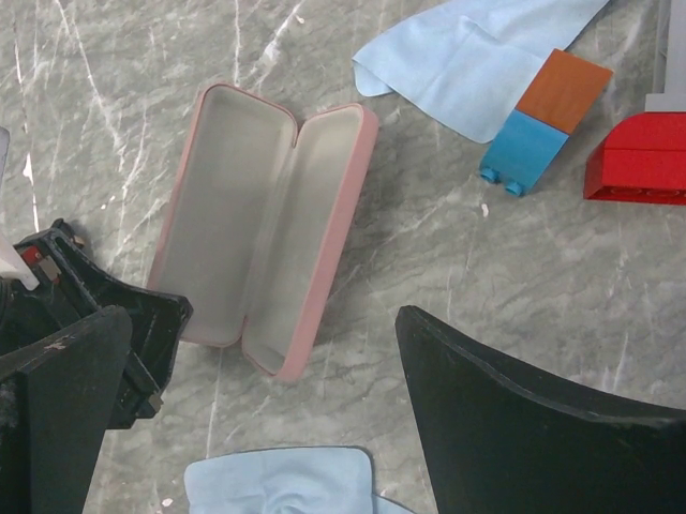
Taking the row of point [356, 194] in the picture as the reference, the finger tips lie below it.
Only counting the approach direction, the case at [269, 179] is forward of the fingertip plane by 15.9 cm.
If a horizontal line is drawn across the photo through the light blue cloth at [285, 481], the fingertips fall above it.
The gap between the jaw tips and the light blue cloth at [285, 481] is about 20.0 cm.
